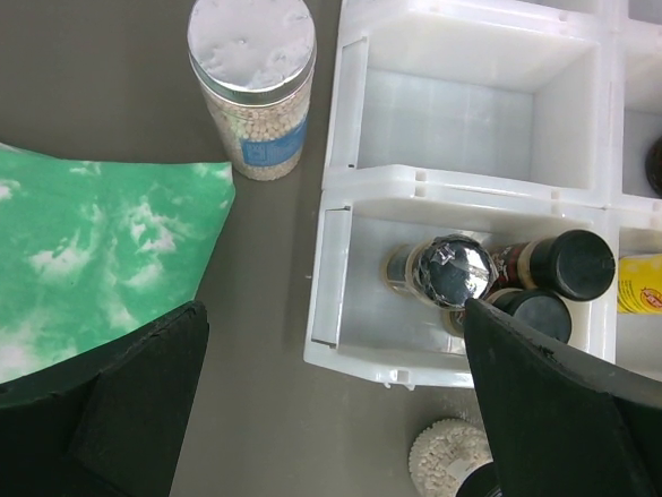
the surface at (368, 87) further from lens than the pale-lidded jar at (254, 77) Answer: yes
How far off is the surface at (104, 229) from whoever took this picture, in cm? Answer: 29.0
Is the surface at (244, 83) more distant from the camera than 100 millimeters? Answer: yes
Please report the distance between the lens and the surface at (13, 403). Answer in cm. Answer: 6.6
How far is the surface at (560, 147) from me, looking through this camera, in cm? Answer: 32.2
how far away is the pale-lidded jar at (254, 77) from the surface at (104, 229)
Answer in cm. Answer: 16.3
